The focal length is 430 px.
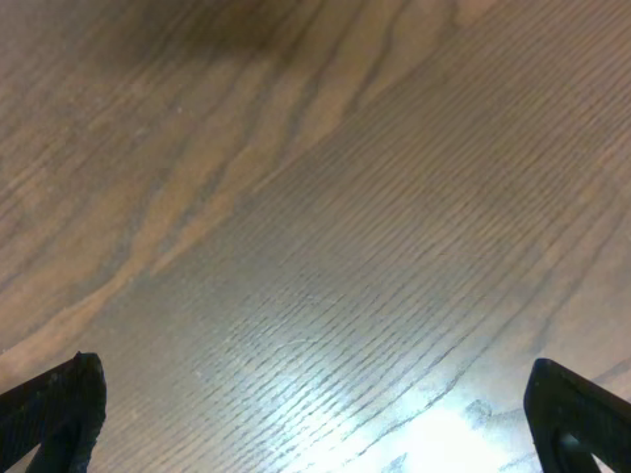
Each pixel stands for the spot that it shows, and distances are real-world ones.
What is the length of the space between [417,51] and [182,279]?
183 mm

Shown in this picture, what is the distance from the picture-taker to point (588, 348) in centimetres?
25.9

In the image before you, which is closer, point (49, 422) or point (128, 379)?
point (49, 422)

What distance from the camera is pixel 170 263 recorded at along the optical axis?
0.801 ft

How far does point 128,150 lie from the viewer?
235mm

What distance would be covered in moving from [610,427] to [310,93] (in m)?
0.204

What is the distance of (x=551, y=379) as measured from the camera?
8.7 centimetres

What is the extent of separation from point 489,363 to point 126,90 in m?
0.262

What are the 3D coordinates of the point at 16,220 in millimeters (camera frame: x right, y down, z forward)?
(-169, -9, 238)

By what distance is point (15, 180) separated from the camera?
0.773 feet

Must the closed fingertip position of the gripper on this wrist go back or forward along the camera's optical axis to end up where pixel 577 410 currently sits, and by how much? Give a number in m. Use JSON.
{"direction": "back", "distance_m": 0.017}

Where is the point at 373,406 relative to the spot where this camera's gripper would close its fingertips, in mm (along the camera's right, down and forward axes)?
(36, 69, 164)

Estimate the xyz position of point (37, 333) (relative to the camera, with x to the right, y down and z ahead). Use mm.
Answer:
(-163, 56, 247)

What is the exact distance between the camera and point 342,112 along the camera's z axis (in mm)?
236

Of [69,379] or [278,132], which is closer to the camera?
[69,379]

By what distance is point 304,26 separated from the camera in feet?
0.753

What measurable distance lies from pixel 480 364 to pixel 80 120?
0.270 metres

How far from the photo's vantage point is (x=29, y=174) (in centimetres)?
23.5

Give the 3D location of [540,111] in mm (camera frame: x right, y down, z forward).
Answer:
(127, -71, 239)

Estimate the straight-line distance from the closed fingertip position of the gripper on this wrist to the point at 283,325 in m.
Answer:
0.158

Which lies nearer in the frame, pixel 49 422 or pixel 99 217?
pixel 49 422

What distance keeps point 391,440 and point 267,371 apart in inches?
3.48

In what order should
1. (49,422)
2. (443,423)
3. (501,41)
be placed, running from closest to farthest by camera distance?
(49,422)
(501,41)
(443,423)

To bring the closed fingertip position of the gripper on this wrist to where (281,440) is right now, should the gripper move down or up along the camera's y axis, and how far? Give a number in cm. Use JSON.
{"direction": "down", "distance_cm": 9.0}

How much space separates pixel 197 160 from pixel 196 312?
0.285 feet

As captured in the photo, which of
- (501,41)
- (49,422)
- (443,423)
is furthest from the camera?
(443,423)

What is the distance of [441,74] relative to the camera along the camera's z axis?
0.770 ft
